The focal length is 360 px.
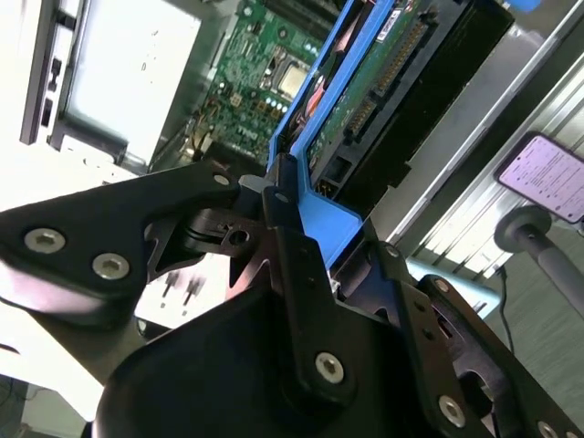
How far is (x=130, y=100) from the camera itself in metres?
0.296

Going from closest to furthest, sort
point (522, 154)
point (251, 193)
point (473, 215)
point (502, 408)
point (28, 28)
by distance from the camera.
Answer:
1. point (502, 408)
2. point (251, 193)
3. point (28, 28)
4. point (522, 154)
5. point (473, 215)

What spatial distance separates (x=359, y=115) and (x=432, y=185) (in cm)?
21.9

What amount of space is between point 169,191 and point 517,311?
6.876 feet

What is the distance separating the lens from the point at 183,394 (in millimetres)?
57

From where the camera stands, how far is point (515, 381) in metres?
0.089

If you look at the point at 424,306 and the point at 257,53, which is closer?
the point at 424,306

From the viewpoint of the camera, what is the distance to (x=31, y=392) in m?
1.893

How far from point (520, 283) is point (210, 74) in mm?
1789

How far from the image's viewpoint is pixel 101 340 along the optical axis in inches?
2.61

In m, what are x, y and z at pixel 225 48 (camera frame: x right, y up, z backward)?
(-0.074, 0.189, -0.405)

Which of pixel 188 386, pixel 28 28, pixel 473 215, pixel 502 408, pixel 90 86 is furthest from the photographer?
pixel 473 215

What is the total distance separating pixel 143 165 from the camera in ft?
1.066

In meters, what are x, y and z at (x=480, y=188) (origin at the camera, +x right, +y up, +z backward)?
(0.267, 0.040, -0.508)

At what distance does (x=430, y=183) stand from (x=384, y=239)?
6.9cm

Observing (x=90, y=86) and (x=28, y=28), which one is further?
(x=90, y=86)

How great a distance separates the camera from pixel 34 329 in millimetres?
65

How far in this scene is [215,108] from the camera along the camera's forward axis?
43.6cm

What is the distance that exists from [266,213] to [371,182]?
0.051 metres

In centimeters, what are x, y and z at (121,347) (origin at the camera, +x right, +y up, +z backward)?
(-3.2, -2.4, -6.7)

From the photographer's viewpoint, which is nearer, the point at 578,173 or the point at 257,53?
the point at 257,53

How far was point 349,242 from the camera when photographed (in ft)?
0.454

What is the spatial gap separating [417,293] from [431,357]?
0.079 ft
